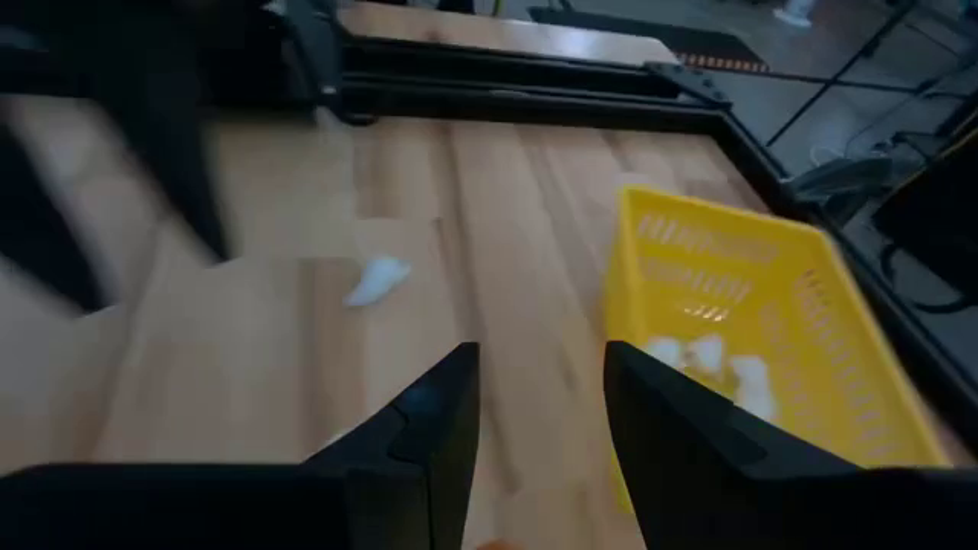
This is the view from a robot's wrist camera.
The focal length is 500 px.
The camera is separated from the yellow bin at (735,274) by 0.27 meters.
Compared with the fingertips, the yellow bin sits off to the side by 0.12 meters to the right.
